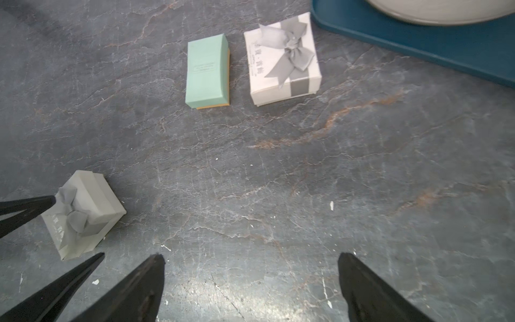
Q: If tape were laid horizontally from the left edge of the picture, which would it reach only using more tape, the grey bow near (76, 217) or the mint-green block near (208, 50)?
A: the mint-green block
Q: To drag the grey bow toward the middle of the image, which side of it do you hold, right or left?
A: right
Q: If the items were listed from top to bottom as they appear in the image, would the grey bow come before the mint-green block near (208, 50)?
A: no
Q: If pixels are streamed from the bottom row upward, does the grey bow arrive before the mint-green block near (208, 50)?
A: yes
